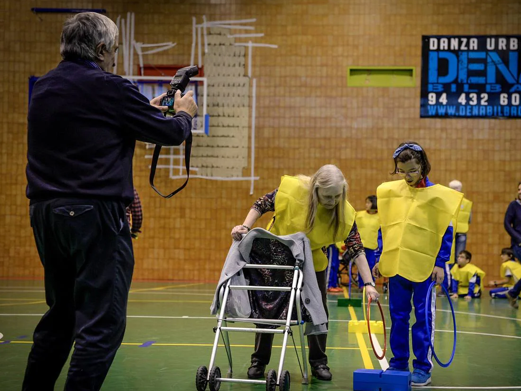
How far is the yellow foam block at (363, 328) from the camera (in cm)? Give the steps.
Opposite edges: (347, 326), (382, 327)
Physical size ~ 38.3 cm
Size in the image = sqrt((382 - 347)**2 + (327 - 326)**2) = 35 px
Focal length ~ 680 px
Distance = focal length * physical size / size in the image = 680 * 38.3 / 35 = 744.1 cm
